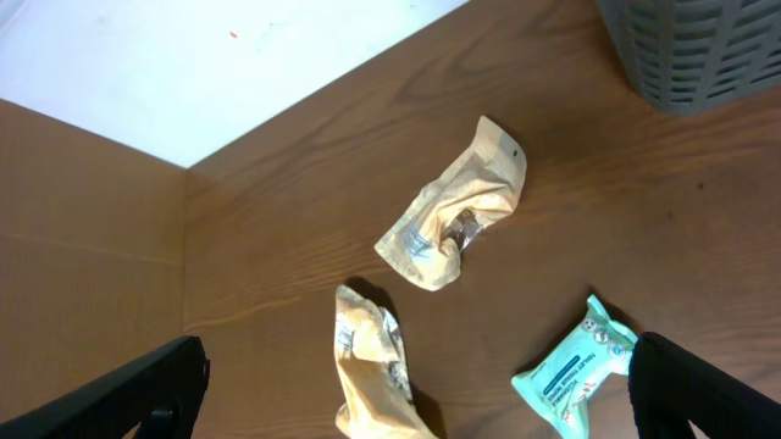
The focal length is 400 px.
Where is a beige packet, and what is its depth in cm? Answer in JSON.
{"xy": [467, 199], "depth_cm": 44.2}
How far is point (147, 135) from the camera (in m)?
0.738
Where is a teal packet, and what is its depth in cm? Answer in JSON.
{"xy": [592, 355], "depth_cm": 35.2}
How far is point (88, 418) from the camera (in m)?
0.060
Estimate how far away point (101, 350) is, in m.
0.613
